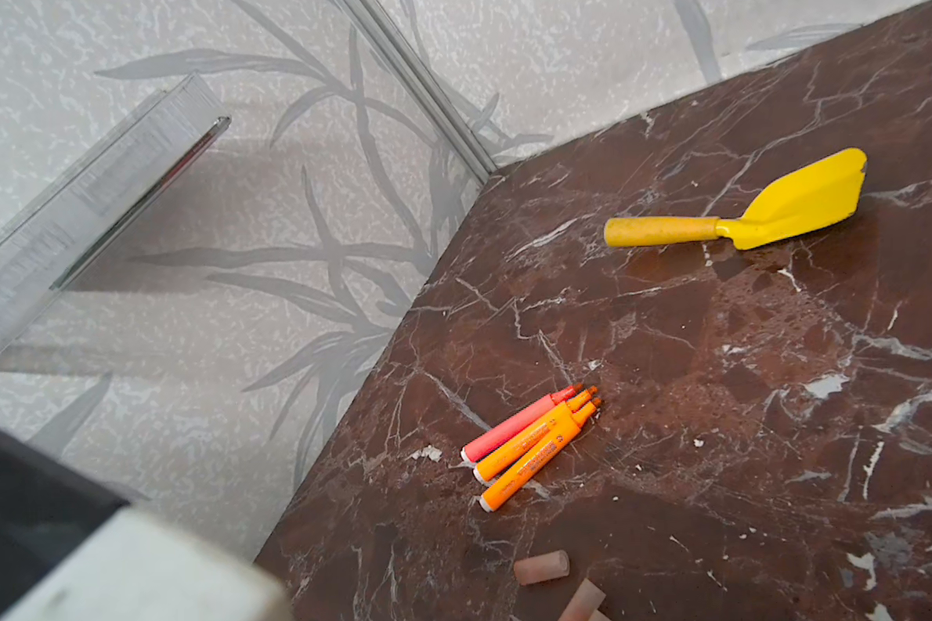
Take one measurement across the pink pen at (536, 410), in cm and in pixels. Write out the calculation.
Real size ~ 11.9 cm
Edge pixels: (464, 458), (578, 383)
Size in pixels = sqrt((578 - 464)**2 + (458 - 383)**2) = 136 px
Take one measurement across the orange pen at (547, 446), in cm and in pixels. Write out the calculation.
Real size ~ 11.7 cm
Edge pixels: (485, 509), (592, 401)
Size in pixels = sqrt((592 - 485)**2 + (509 - 401)**2) = 152 px
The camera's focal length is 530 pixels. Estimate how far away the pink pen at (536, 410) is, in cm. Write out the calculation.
Depth = focal length * real size / size in pixels = 530 * 11.9 / 136 = 46.4 cm
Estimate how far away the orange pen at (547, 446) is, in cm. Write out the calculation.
Depth = focal length * real size / size in pixels = 530 * 11.7 / 152 = 40.8 cm
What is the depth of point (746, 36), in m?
0.571
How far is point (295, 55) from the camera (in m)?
0.735
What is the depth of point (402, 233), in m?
0.843
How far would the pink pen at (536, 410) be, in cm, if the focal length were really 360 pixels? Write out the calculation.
Depth = focal length * real size / size in pixels = 360 * 11.9 / 136 = 31.5 cm
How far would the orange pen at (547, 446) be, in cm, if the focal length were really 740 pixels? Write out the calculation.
Depth = focal length * real size / size in pixels = 740 * 11.7 / 152 = 57.0 cm
